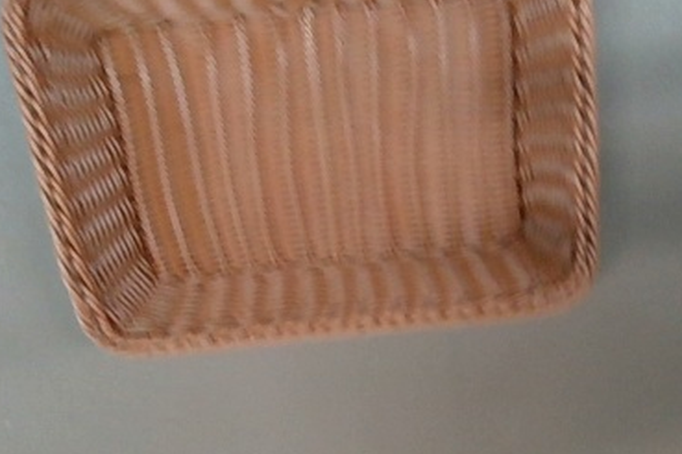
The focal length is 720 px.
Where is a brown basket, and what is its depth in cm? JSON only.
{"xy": [296, 135], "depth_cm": 49.9}
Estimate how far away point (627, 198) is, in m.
0.530
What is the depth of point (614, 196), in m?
0.529
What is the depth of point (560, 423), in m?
0.579
